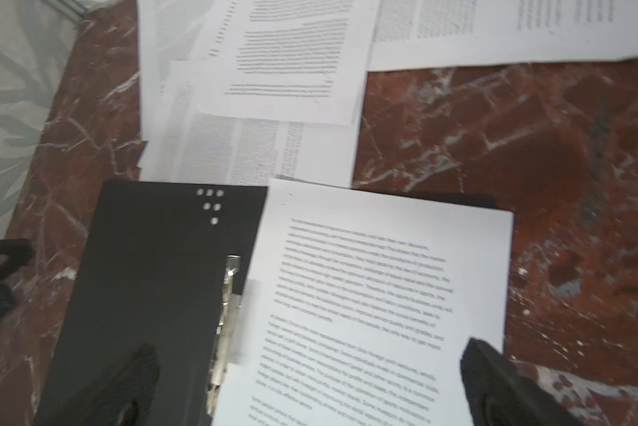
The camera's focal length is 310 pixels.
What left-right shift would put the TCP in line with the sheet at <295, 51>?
left 0.009 metres
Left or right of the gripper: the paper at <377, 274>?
right
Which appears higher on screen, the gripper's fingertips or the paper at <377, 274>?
the paper at <377, 274>
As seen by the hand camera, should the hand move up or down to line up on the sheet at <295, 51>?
up
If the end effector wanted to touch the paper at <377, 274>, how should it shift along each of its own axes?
right 0.060 metres, then down 0.092 metres, then forward 0.130 metres
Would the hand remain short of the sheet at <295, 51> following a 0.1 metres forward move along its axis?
yep
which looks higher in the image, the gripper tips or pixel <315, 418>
the gripper tips
